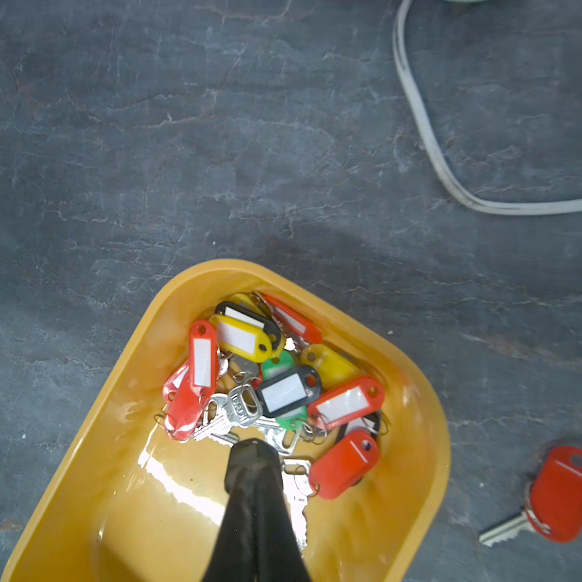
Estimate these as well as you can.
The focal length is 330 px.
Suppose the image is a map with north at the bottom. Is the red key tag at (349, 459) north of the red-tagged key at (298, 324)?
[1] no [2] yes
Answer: 2
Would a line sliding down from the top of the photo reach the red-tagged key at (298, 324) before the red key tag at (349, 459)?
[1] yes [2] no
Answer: 1
